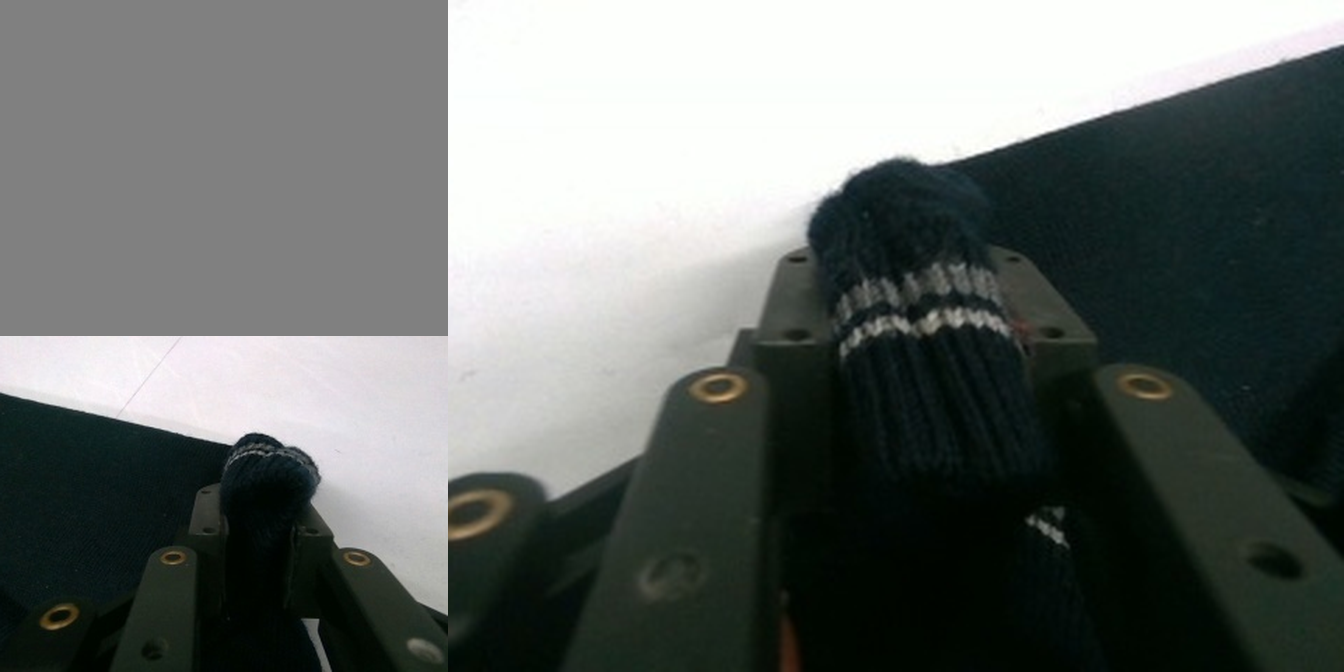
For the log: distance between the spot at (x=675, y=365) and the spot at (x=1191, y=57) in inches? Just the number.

6.3

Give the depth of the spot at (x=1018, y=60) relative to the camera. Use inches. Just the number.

6.2

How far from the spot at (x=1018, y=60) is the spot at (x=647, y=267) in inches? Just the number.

4.2

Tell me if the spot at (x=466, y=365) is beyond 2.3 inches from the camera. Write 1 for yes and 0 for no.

1

